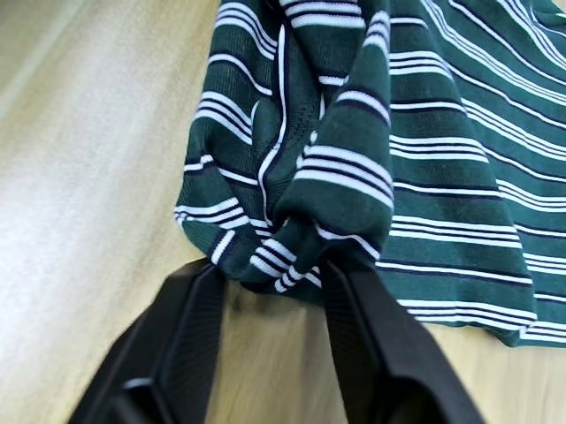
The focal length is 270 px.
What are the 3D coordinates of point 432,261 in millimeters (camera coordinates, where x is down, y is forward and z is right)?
(15, 117, 65)

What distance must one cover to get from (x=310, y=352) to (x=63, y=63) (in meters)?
0.136

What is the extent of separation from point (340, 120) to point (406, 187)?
56 mm

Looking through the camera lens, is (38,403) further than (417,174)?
No

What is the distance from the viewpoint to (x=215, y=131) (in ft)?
0.299

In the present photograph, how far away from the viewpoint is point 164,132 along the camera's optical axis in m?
0.097

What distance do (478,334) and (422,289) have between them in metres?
0.041

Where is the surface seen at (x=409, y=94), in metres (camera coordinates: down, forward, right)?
(-0.059, 0.119, 0.056)

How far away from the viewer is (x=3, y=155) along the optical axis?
0.267 feet

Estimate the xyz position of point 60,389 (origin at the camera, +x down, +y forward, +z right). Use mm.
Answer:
(48, 79, -66)

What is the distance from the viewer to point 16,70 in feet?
0.278

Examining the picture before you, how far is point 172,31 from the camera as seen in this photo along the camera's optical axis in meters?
0.102

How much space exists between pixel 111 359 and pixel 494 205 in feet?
0.485

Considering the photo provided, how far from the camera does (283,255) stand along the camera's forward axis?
0.276 ft

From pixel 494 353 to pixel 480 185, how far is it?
82 mm

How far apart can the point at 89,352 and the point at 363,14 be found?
0.148 metres

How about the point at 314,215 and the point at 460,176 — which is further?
the point at 460,176

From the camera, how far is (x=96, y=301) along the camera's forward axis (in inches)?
3.34

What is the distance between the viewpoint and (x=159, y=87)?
98 mm

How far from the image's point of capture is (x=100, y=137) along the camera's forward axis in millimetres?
91

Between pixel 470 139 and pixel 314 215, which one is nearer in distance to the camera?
pixel 314 215
